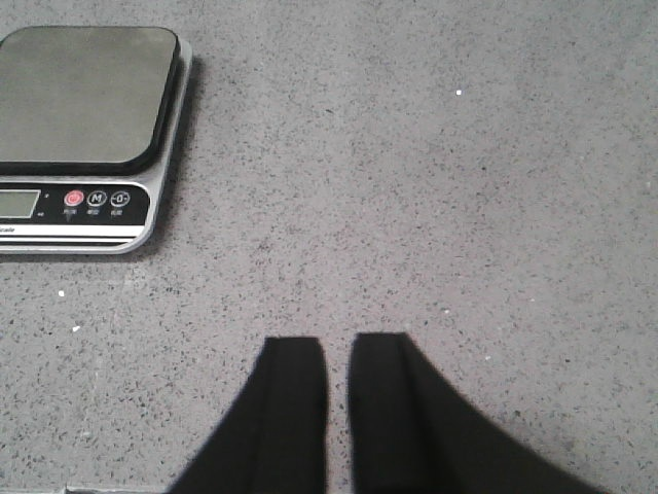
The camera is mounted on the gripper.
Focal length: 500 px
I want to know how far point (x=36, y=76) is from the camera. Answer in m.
Its depth is about 0.367 meters.
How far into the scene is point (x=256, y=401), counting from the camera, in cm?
The camera is 8.3 centimeters from point (x=256, y=401).
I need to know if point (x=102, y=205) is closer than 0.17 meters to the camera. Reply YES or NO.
NO
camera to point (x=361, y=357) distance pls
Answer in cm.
9.8 centimeters.
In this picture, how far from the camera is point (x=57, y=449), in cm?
Point (x=57, y=449) sits about 26.7 centimeters away.
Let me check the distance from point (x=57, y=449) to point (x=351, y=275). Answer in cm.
It's about 18.7 centimeters.
